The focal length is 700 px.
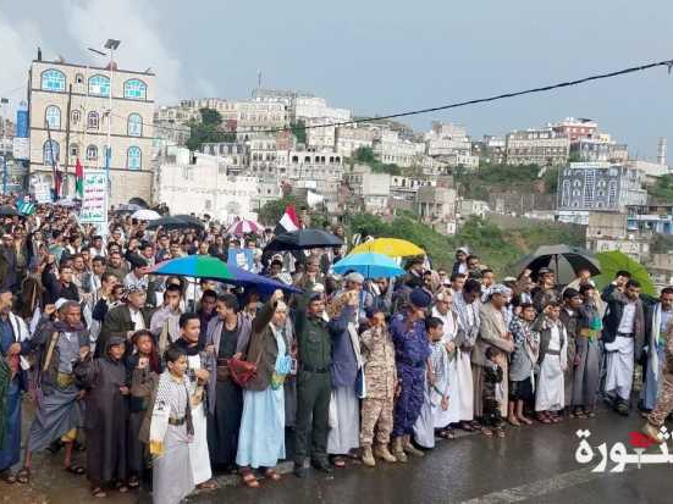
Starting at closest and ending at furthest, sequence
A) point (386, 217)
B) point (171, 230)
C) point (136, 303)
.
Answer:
point (136, 303) → point (171, 230) → point (386, 217)

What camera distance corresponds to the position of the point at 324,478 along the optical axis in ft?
20.1

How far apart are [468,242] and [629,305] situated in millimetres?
68066

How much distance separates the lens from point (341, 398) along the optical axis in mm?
6574

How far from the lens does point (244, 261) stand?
39.2ft

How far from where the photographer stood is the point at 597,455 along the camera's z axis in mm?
7179

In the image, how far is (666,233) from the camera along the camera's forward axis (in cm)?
7753

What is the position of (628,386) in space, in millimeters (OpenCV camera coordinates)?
(3662, 1686, 8830)

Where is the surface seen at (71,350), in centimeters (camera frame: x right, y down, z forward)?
(-222, 83, 589)

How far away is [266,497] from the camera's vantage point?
5.69 meters

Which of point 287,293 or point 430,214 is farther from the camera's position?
point 430,214

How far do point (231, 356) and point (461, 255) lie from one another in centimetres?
551

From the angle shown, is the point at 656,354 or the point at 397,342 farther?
the point at 656,354

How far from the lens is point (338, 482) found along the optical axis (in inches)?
239

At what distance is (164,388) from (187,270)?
1.35m

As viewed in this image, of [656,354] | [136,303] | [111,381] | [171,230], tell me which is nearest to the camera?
[111,381]

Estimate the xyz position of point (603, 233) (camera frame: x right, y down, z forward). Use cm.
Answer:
(2892, -198, 7608)

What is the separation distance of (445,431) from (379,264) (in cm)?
206

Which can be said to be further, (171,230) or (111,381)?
(171,230)

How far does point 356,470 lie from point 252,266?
633cm

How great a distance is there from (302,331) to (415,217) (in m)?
71.9

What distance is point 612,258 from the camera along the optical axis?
32.8ft

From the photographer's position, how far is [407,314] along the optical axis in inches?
266
